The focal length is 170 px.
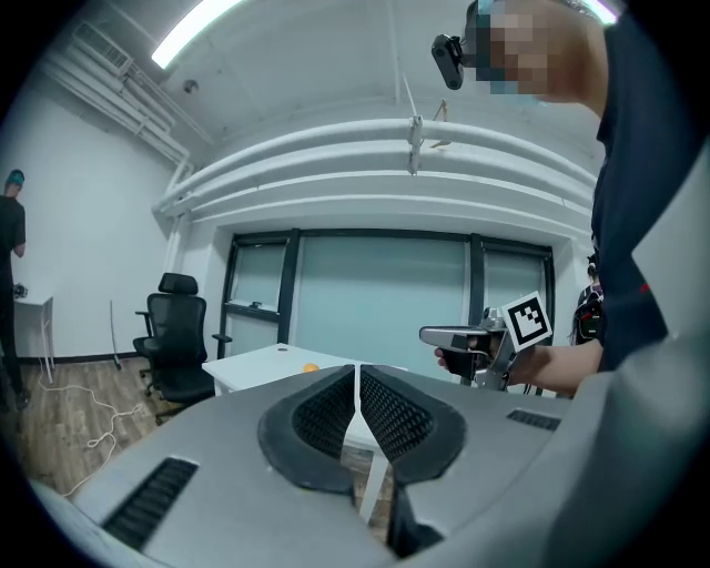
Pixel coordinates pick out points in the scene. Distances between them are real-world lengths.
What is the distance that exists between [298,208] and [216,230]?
3.851 feet

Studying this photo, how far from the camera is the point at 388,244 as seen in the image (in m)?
1.508

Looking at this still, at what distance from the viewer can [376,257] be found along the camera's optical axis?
59.74 inches

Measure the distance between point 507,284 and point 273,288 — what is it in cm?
232.5

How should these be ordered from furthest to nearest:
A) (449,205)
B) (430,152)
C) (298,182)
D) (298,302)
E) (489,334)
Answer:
(298,302) → (298,182) → (449,205) → (430,152) → (489,334)

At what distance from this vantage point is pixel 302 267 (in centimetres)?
167.1

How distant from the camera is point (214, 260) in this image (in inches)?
64.04

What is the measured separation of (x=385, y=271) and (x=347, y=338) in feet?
2.322

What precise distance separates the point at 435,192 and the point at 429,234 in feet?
1.255

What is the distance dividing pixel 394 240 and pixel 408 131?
921mm

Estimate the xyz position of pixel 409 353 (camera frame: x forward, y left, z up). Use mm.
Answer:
(1355, -474, -621)

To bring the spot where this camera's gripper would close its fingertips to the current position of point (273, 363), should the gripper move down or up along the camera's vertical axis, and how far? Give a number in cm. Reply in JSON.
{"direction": "down", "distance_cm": 39.7}

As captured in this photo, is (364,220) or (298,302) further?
(298,302)

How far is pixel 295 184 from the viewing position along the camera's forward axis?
1.269m

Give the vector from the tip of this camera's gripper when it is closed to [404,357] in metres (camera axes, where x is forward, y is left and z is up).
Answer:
(1.251, -0.420, -0.609)

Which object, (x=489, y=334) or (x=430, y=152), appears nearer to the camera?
(x=489, y=334)

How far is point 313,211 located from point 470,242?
140.1cm

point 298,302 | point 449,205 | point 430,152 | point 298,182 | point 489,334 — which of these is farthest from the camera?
point 298,302

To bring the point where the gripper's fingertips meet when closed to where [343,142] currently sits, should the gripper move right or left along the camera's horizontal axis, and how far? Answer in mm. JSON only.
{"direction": "left", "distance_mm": 78}

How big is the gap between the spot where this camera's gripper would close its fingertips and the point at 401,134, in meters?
1.058

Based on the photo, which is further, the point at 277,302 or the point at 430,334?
the point at 277,302

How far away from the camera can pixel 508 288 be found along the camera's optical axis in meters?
1.202

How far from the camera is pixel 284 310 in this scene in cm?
155.3

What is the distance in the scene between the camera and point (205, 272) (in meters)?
1.537

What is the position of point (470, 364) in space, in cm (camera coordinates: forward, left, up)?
(22.3, -18.6, -13.3)

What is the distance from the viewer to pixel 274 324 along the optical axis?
64.99 inches

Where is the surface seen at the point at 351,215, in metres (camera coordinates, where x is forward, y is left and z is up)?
(1.281, 0.035, 0.532)
